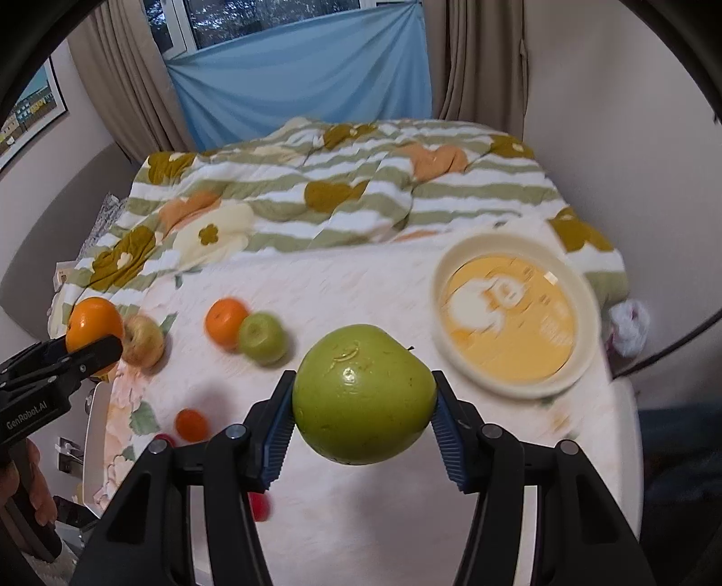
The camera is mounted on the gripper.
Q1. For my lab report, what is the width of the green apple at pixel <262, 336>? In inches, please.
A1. 2.2 in.

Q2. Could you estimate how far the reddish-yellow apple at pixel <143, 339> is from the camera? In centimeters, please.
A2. 26.3 cm.

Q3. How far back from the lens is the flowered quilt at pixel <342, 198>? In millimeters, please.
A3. 676 mm.

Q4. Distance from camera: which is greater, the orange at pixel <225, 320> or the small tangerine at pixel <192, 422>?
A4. The orange.

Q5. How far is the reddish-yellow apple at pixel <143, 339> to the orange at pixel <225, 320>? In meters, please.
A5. 0.128 m.

